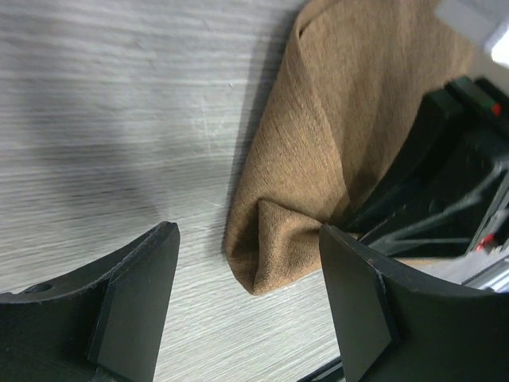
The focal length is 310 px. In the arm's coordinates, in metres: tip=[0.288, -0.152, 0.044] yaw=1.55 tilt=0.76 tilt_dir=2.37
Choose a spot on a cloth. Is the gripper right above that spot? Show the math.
Cloth: at (361, 63)
Where the gripper would land: (216, 207)
Error right in the image ≈ 0.104 m
Error up in the image ≈ 0.078 m
Image right, in the arm's axes = (cos(yaw), sin(yaw)) = (cos(1.55), sin(1.55)) = (0.021, 1.000)
Image up, in the arm's axes = (-sin(yaw), cos(yaw)) = (-1.000, 0.021)
Move = error right * image right + error up * image up = 0.104 * (0.021, 1.000) + 0.078 * (-1.000, 0.021) = (-0.076, 0.106) m
Target = tip + move = (0.288, -0.152) + (-0.076, 0.106) = (0.212, -0.046) m
Length of the move = sqrt((-0.076)^2 + 0.106^2) = 0.130 m
Lined up (within 0.02 m)? 0.130 >= 0.02, so no
